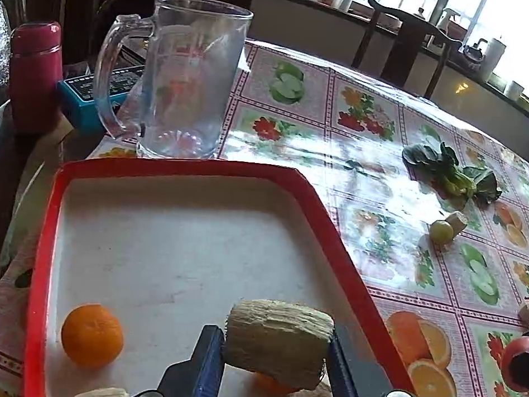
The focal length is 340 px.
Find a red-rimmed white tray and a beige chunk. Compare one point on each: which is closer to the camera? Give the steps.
Red-rimmed white tray: pixel (158, 240), depth ≈ 23.8 cm
Beige chunk: pixel (277, 339), depth ≈ 11.3 cm
Compare the depths: 11.3 < 23.8
Closer: beige chunk
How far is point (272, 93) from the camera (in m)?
0.421
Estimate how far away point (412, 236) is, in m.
0.339
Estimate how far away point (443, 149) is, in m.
0.444
